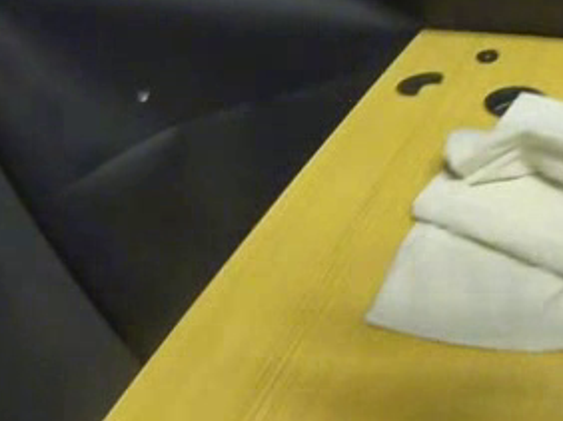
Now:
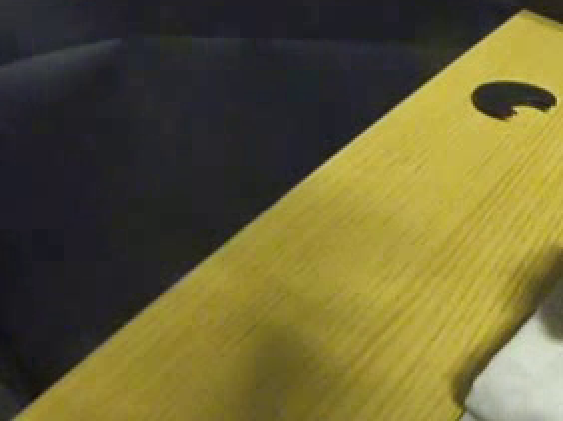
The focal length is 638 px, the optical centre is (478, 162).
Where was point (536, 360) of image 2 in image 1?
[432, 193]
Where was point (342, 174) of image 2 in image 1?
[338, 144]
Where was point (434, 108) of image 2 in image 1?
[371, 106]
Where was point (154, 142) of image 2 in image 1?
[221, 183]
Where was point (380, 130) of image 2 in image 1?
[351, 120]
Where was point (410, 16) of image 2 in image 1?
[353, 56]
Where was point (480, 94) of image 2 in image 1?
[399, 88]
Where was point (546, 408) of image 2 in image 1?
[441, 217]
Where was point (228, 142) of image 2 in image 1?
[269, 170]
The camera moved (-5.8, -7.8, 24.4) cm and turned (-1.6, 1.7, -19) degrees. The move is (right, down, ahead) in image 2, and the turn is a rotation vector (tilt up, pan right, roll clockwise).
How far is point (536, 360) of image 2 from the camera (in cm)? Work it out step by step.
Match in image 1: (432, 193)
Lens distortion: too large to triangulate
Depth by eye ≈ 20.4 cm
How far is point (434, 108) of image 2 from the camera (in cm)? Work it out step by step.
Match in image 1: (371, 106)
Lens distortion: too large to triangulate
Depth by eye ≈ 33.6 cm
